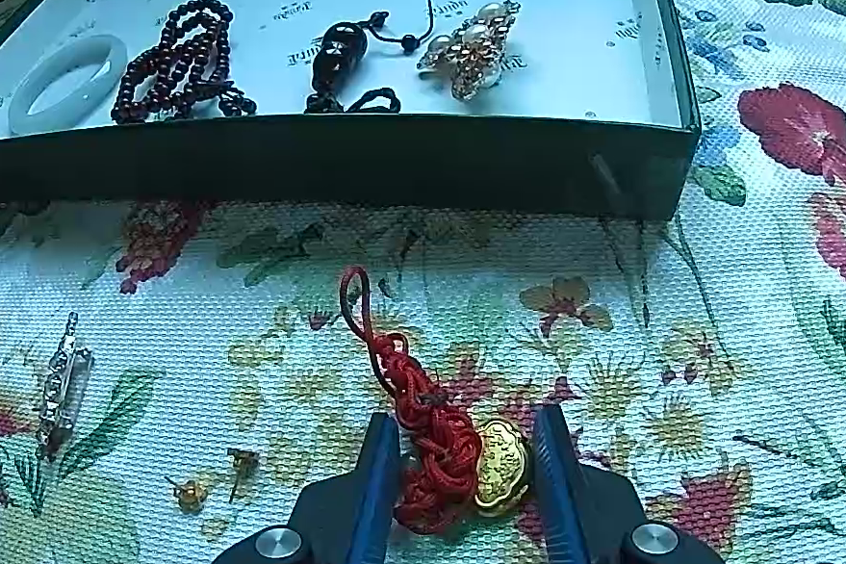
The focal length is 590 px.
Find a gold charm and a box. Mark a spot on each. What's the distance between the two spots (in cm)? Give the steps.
Gold charm: pixel (505, 453), depth ≈ 12.4 cm
Box: pixel (591, 123), depth ≈ 13.1 cm
Offset across the image ≈ 7.6 cm
Depth offset = 13.1 − 12.4 = 0.7 cm
Total distance = √(offset across the image² + depth offset²) = √(7.6² + 0.7²) = 7.6 cm
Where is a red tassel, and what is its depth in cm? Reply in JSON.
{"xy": [441, 483], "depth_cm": 11.8}
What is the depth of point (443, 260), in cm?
15.8
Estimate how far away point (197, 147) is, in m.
0.154
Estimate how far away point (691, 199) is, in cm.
16.4
